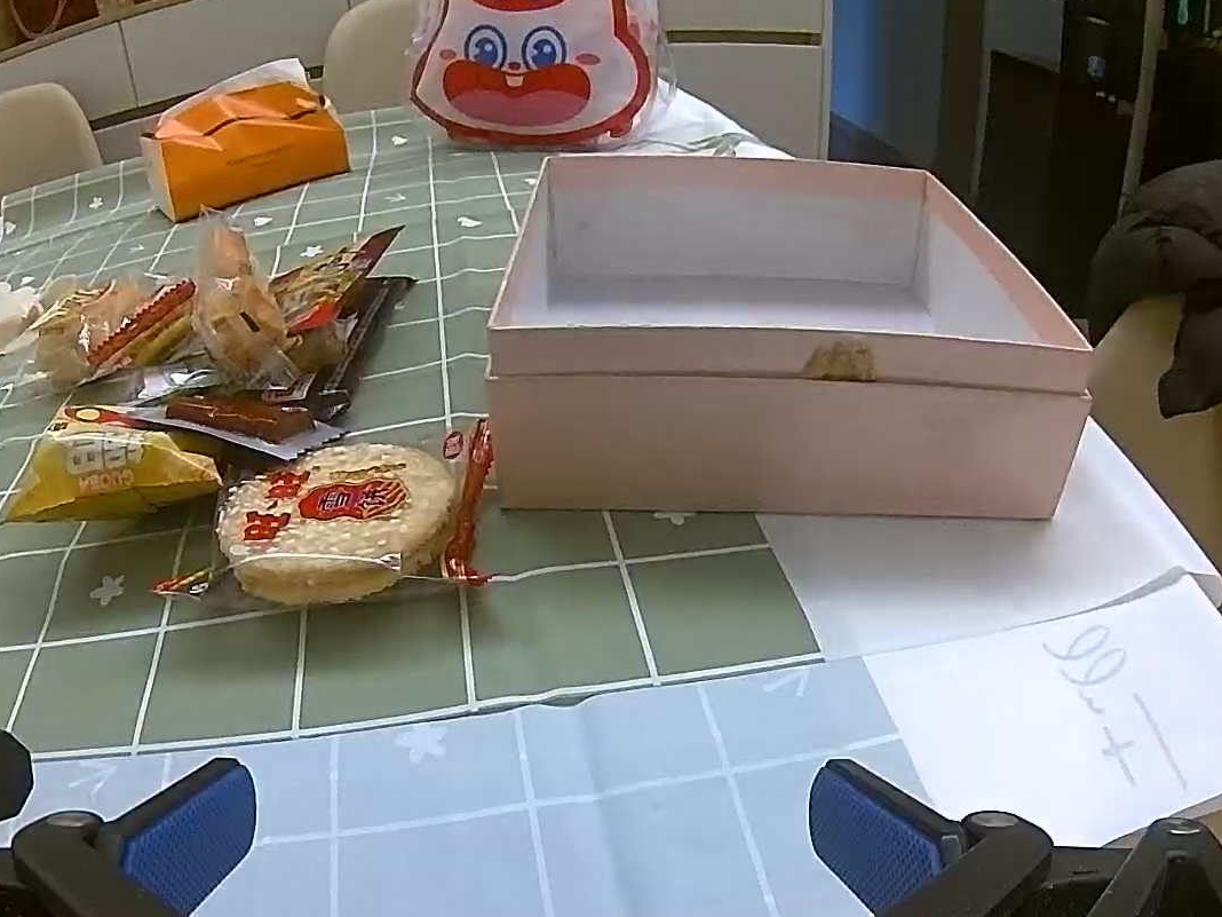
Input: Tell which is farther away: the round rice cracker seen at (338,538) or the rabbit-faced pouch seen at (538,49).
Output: My answer is the rabbit-faced pouch.
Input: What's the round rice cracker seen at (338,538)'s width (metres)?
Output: 0.079 metres wide.
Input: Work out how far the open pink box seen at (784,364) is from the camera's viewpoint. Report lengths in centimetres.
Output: Estimated at 24.8 centimetres.
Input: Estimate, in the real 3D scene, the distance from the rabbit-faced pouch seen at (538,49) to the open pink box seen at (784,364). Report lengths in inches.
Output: Approximately 19.3 inches.
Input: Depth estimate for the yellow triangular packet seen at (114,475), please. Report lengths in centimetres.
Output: 27.4 centimetres.
